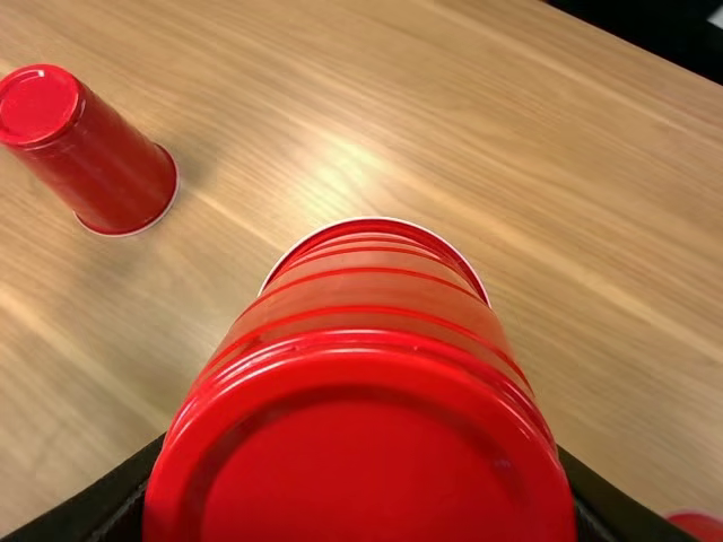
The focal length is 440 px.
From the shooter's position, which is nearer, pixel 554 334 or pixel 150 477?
pixel 150 477

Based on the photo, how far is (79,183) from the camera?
12.36 inches

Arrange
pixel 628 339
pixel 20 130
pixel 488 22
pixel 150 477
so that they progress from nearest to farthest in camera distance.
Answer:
pixel 150 477 < pixel 20 130 < pixel 628 339 < pixel 488 22

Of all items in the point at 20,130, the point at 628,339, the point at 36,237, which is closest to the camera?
the point at 20,130

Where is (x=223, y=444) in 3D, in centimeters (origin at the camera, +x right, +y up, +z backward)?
(-2.0, -2.6, -6.7)

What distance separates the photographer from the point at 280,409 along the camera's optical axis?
2.56 inches

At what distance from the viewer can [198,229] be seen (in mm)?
375

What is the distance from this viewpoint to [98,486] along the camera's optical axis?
6.1cm

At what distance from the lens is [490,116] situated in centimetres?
39.6

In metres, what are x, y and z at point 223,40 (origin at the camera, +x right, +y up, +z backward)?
(-0.130, 0.232, -0.432)

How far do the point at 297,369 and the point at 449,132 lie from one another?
37.0 centimetres

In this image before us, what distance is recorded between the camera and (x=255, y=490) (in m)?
0.069

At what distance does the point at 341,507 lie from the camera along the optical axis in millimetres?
69

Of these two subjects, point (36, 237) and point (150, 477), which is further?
point (36, 237)

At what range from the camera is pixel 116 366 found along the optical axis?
1.131 ft

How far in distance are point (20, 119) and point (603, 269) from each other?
0.435m

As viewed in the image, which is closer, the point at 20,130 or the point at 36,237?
the point at 20,130

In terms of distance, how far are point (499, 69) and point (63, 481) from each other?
1.649 feet

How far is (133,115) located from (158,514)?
0.431 m

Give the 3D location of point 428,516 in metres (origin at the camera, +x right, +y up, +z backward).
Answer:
(0.012, -0.038, -0.068)

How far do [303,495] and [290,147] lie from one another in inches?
14.23

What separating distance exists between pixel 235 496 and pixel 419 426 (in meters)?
0.032

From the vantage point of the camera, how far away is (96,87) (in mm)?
422
